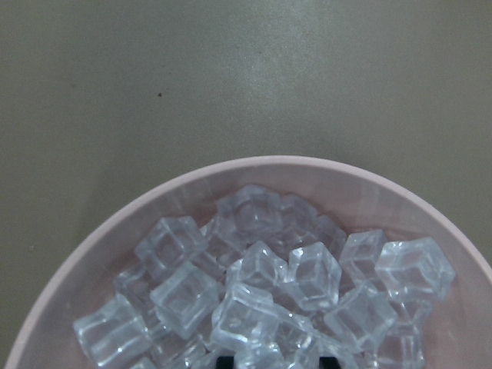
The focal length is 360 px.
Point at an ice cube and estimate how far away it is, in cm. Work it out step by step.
Location: (413, 269)
Edge pixels: (413, 240), (416, 299)
Size in the image = √((416 − 413)² + (299 − 240)²) = 59 px
Real size ≈ 2.6 cm
Depth = focal length × real size / size in the image = 360 × 2.6 / 59 = 15.9 cm
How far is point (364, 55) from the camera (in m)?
0.259
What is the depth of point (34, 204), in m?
0.221
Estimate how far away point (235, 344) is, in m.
0.157
